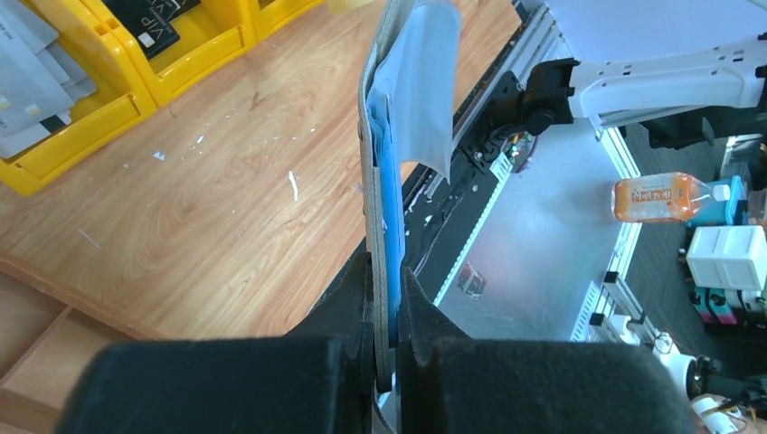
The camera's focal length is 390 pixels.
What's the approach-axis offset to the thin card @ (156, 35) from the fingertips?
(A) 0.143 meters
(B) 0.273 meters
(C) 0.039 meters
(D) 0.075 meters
B
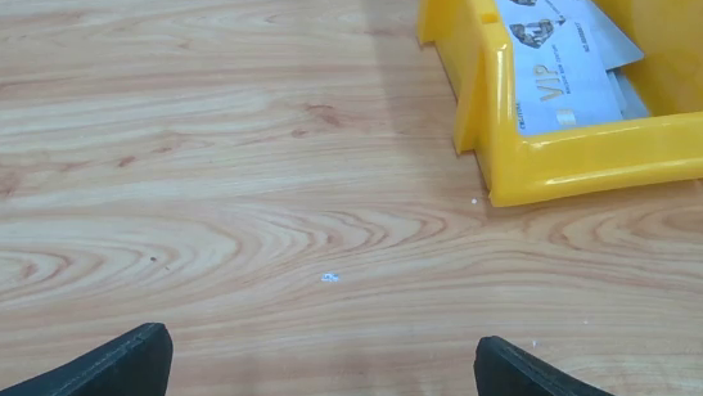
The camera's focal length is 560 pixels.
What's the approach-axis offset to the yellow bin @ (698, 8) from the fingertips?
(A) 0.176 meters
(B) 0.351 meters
A
